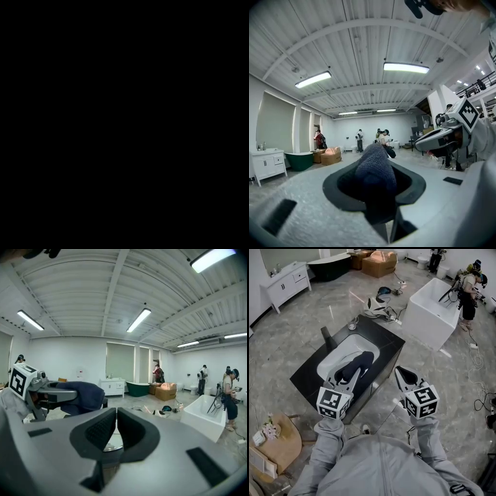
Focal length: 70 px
Query: Distance of the cloth seen at (80, 396) relative to the surface at (130, 398)?
Result: Straight-line distance, the surface at (130, 398) to the cloth seen at (80, 396): 9.9 ft.
Query: Distance of the surface at (58, 404) relative to the surface at (80, 386)?
Result: Straight-line distance, the surface at (80, 386) to the surface at (58, 404): 0.3 ft.
Query: Distance of the surface at (127, 328) relative to the surface at (105, 383)?
Result: Straight-line distance, the surface at (105, 383) to the surface at (127, 328): 7.8 ft.
Query: Distance of the surface at (114, 341) relative to the surface at (135, 311)?
Result: Straight-line distance, the surface at (135, 311) to the surface at (114, 341): 6.1 ft.
Query: Say which is nearer to the lens: the surface at (127, 328) or the cloth seen at (80, 396).
Result: In this photo, of the surface at (127, 328) and the cloth seen at (80, 396), the one closer to the camera is the cloth seen at (80, 396).
Query: Which is farther out, the surface at (80, 386) or the surface at (105, 383)?
Result: Of the two, the surface at (80, 386) and the surface at (105, 383), the farther is the surface at (105, 383).
Query: What is the depth value of the surface at (114, 341)?
Result: In camera coordinates, the surface at (114, 341) has a depth of 11.1 ft.
Query: Tell me whether the surface at (135, 311) is closer to the camera than the surface at (58, 404).
Result: No
